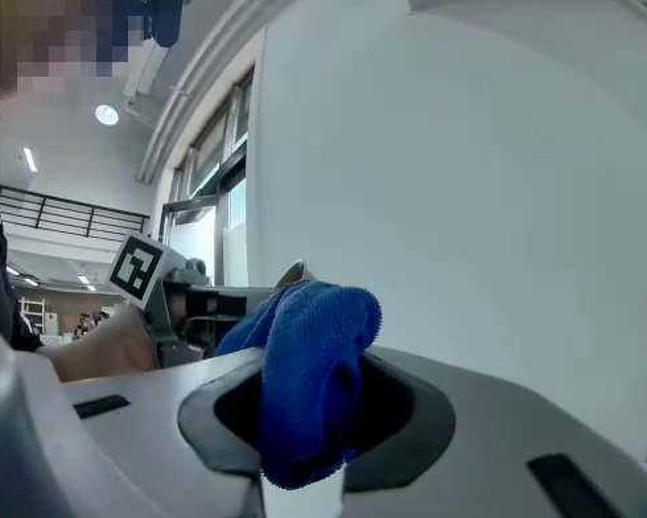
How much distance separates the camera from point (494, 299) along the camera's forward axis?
0.38m

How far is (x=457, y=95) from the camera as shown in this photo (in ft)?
1.40

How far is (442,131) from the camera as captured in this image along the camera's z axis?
46.0 cm

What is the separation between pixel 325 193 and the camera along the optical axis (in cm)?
69.6

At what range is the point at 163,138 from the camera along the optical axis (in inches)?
113.02

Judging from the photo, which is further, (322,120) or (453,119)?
(322,120)

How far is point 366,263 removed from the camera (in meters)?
0.58

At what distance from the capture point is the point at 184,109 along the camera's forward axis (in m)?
2.52

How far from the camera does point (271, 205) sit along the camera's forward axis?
874 mm

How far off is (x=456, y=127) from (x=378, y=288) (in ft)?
1.70

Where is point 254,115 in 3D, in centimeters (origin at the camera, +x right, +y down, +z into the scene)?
(-46.7, -96.0, 111.1)

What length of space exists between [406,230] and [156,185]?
210.74 inches

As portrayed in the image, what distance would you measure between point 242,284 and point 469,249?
148.9cm

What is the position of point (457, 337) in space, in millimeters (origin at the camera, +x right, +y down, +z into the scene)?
(325, 195, 421)

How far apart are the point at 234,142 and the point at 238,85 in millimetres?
1313

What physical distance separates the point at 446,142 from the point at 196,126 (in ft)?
13.11

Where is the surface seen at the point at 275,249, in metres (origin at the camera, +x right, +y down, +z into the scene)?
(-0.205, -0.041, 0.830)

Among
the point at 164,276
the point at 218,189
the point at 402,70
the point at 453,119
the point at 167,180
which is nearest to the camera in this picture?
the point at 164,276

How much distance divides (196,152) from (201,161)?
0.66 metres

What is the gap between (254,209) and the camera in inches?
36.90

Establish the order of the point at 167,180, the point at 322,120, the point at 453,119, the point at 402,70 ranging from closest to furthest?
the point at 453,119, the point at 402,70, the point at 322,120, the point at 167,180

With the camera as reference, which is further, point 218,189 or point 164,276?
point 218,189

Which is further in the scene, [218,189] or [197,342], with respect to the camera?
[218,189]
